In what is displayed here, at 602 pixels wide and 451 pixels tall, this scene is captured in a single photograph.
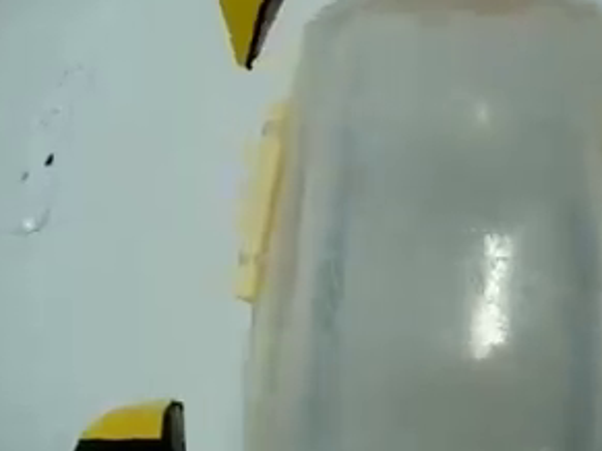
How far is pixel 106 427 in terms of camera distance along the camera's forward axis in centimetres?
9.1

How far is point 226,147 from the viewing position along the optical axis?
23.4cm

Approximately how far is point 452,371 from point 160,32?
0.988 ft

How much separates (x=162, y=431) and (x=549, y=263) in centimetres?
14.7

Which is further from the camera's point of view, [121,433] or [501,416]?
[501,416]

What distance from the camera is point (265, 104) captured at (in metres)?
0.235

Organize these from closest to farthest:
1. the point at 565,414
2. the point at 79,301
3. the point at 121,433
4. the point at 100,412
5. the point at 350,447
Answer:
the point at 121,433, the point at 565,414, the point at 350,447, the point at 100,412, the point at 79,301

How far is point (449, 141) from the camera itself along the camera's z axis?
18.5 cm

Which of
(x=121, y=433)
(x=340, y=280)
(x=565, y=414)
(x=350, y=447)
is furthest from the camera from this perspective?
(x=340, y=280)

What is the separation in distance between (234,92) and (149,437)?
20.1 centimetres

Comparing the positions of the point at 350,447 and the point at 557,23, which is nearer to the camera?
the point at 350,447

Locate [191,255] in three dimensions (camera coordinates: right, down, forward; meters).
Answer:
(-0.056, 0.015, 0.219)

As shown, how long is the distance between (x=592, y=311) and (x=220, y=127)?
20.7 cm

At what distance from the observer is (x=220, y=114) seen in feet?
0.805

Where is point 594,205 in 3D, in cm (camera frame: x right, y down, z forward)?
(11.9, -0.7, 15.1)

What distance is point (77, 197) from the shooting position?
27.0cm

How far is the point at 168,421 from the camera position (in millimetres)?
98

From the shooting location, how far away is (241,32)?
0.463ft

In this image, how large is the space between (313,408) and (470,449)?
0.209 ft

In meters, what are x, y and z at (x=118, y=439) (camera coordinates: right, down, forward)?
(-0.045, 0.047, 0.086)

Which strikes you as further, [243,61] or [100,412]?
[100,412]

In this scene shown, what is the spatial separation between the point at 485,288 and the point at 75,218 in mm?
248

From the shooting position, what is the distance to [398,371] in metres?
0.160
